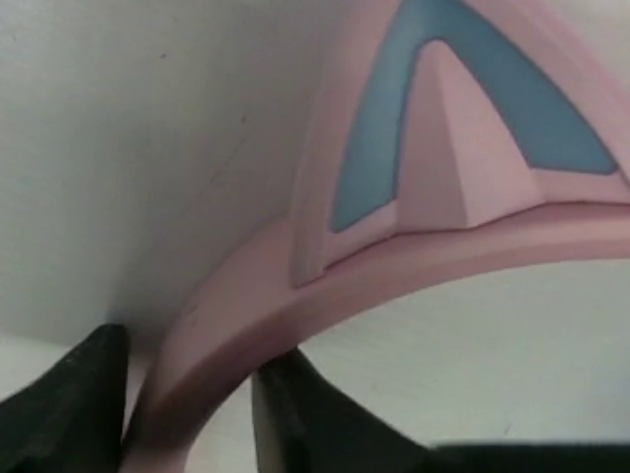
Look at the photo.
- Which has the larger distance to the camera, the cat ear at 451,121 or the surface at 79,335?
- the surface at 79,335
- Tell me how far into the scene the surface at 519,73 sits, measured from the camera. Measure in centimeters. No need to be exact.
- about 9 centimeters
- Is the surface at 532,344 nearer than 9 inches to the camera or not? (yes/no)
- yes
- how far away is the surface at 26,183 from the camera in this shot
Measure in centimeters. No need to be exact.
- about 12 centimeters
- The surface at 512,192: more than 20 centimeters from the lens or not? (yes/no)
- no
